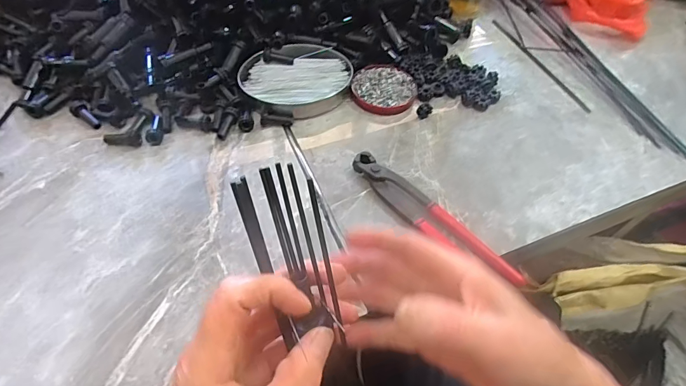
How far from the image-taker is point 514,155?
463 millimetres

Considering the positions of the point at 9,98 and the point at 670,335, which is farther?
the point at 670,335

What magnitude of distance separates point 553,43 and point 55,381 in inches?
27.34

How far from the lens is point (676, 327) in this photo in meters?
0.625

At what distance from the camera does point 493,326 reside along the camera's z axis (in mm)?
230

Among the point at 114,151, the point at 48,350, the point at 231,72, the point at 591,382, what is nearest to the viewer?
the point at 591,382

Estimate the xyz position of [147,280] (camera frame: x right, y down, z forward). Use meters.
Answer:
(-0.172, 0.076, 0.364)

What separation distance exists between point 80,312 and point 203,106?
25.0 centimetres

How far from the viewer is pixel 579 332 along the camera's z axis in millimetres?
659

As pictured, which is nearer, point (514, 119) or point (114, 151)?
point (114, 151)

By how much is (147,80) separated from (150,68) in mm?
19

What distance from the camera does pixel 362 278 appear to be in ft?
0.946

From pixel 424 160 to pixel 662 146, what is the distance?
289mm

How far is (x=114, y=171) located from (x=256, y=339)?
0.285m

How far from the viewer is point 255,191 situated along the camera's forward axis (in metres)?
0.427

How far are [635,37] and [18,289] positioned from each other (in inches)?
32.13

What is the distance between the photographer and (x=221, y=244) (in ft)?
1.274

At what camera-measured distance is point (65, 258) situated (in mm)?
371

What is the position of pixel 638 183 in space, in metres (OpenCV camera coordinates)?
(0.322, -0.011, 0.453)

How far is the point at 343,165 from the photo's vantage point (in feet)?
1.491

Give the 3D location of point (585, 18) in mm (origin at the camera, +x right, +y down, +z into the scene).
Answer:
(369, -265, 631)

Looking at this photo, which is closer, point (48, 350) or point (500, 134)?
point (48, 350)

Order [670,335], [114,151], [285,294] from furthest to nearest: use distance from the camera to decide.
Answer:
[670,335] > [114,151] > [285,294]
